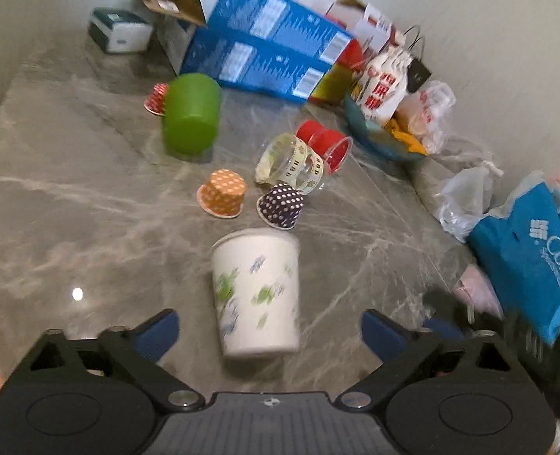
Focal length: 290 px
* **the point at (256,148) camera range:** 15.6 inches
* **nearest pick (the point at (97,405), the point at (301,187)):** the point at (97,405)
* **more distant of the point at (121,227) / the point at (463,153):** the point at (463,153)
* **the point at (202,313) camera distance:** 8.3 inches
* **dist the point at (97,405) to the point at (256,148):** 15.0 inches
